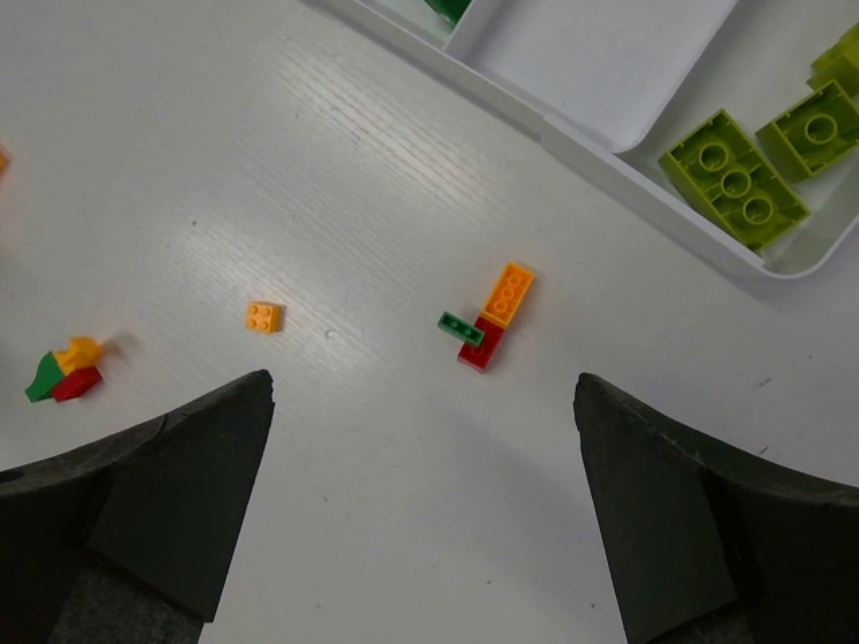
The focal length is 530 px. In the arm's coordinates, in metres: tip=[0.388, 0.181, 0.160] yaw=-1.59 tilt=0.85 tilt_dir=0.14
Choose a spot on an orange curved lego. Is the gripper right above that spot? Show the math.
Orange curved lego: at (502, 305)
Going straight down, the gripper lands at: (475, 346)
Offset right in the image ≈ 0.013 m
Offset up in the image ≈ 0.021 m
Image right, in the arm's axes = (cos(yaw), sin(yaw)) = (cos(-1.59), sin(-1.59)) = (-0.019, -1.000)
Image up, in the arm's axes = (-sin(yaw), cos(yaw)) = (1.000, -0.019)
Move = offset right × image right + offset up × image up = 0.013 × (-0.019, -1.000) + 0.021 × (1.000, -0.019) = (0.021, -0.013) m
Goal = tip + move = (0.388, 0.181) + (0.021, -0.013) = (0.409, 0.168) m
Length of the move = √(0.021² + (-0.013)²) = 0.025 m
Lined up (within 0.02 m)? 0.025 ≥ 0.02, so no
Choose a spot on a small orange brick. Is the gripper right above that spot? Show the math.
Small orange brick: at (263, 315)
Going straight down, the gripper lands at: (475, 346)
Offset right in the image ≈ -0.125 m
Offset up in the image ≈ 0.015 m
Image right, in the arm's axes = (cos(yaw), sin(yaw)) = (cos(-1.59), sin(-1.59)) = (-0.019, -1.000)
Image up, in the arm's axes = (-sin(yaw), cos(yaw)) = (1.000, -0.019)
Move = offset right × image right + offset up × image up = -0.125 × (-0.019, -1.000) + 0.015 × (1.000, -0.019) = (0.017, 0.125) m
Goal = tip + move = (0.388, 0.181) + (0.017, 0.125) = (0.405, 0.306) m
Length of the move = √(0.017² + 0.125²) = 0.126 m
Lined up (within 0.02 m)? 0.126 ≥ 0.02, so no
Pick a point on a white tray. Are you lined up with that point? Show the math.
White tray: at (604, 79)
Going straight down, the gripper lands at: (475, 346)
Offset right in the image ≈ 0.064 m
Offset up in the image ≈ 0.137 m
Image right, in the arm's axes = (cos(yaw), sin(yaw)) = (cos(-1.59), sin(-1.59)) = (-0.019, -1.000)
Image up, in the arm's axes = (-sin(yaw), cos(yaw)) = (1.000, -0.019)
Move = offset right × image right + offset up × image up = 0.064 × (-0.019, -1.000) + 0.137 × (1.000, -0.019) = (0.136, -0.067) m
Goal = tip + move = (0.388, 0.181) + (0.136, -0.067) = (0.524, 0.114) m
Length of the move = √(0.136² + (-0.067)²) = 0.152 m
Lined up (within 0.02 m)? 0.152 ≥ 0.02, so no
